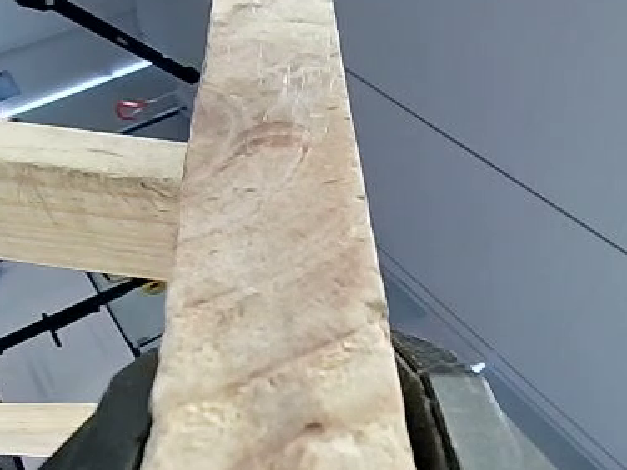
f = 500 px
What is the distance between the surface at x=284, y=97 and the surface at x=189, y=180, measured point to point, in inches? -> 1.1 in
Which is farther away in this picture, the surface at x=284, y=97 or the surface at x=329, y=315? -> the surface at x=284, y=97
Would the surface at x=127, y=467 be more than 5 in from the camera in this shot? Return a boolean. -> false
Find the depth of the surface at x=189, y=180. Report lengths in inches. -> 3.5 in
Report the depth value at the surface at x=202, y=307. Report lengths in inches. -> 2.8 in
Can you tell me whether the surface at x=107, y=182 or the surface at x=351, y=347 is closer to the camera? -> the surface at x=351, y=347
